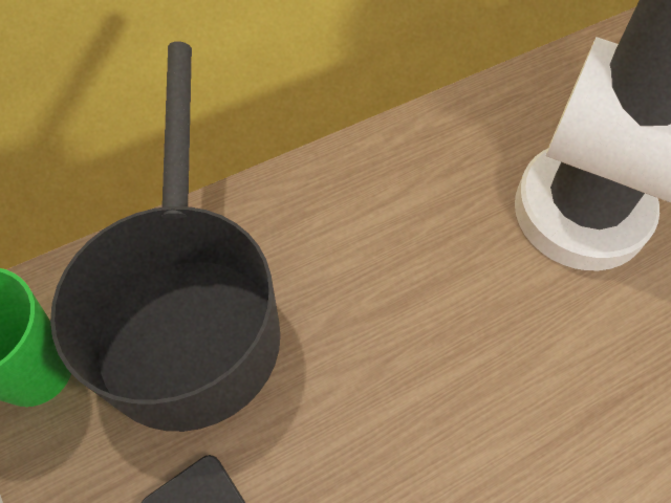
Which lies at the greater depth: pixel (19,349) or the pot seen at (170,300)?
The pot seen at (170,300) is the more distant one.
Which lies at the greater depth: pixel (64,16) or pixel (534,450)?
Pixel (64,16) is the more distant one.
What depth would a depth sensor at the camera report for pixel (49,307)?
It's 61.1 cm away.
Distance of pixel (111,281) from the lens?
58.5 cm.
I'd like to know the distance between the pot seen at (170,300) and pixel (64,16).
It comes to 33.5 cm.
